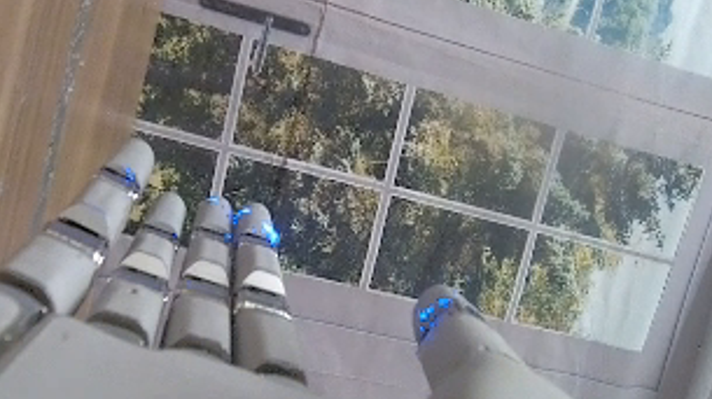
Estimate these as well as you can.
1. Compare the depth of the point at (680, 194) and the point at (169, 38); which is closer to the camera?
the point at (169, 38)
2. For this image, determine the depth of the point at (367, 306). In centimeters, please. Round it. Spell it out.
sixty-four centimetres
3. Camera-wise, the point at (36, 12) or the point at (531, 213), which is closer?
the point at (36, 12)
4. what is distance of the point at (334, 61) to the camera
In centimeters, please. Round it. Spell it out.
sixty centimetres
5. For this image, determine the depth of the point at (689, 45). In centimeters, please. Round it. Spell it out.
seventy-one centimetres
